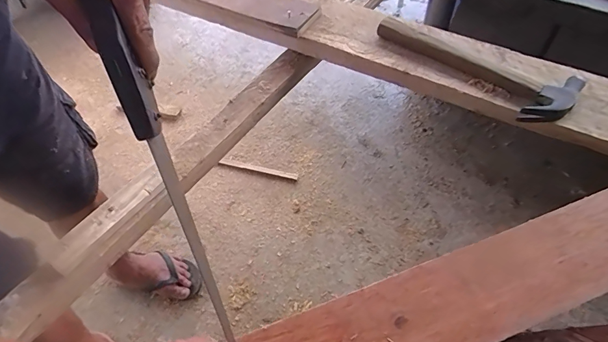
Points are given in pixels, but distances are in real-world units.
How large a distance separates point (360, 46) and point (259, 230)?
606 mm

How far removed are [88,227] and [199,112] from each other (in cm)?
93.2

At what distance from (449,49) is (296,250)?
0.64m

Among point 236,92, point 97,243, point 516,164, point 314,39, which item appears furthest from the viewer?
point 236,92

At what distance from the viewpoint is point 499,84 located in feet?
2.05

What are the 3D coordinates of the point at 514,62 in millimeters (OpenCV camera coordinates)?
(370, -190, 665)

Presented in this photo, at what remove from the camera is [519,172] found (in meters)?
1.17

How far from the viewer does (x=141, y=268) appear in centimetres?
93.6

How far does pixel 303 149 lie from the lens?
128.6 cm

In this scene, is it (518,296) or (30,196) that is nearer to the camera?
(518,296)

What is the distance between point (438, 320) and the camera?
0.40 metres

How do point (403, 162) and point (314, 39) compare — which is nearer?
point (314, 39)

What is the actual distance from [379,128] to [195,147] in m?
0.85

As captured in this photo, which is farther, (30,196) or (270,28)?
(270,28)

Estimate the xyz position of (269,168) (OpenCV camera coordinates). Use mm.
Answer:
(-113, -9, 1232)

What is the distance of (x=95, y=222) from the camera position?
542mm

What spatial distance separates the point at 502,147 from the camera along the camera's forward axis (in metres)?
1.27

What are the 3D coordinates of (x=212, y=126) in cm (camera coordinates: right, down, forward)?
(-16.4, -7.9, 67.5)

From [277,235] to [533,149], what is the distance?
86.2cm

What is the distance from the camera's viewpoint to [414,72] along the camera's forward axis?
0.67m

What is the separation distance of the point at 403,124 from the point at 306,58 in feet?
2.31

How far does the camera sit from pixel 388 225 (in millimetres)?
1091

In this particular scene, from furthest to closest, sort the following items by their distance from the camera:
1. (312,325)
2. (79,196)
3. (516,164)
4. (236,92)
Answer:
(236,92), (516,164), (79,196), (312,325)
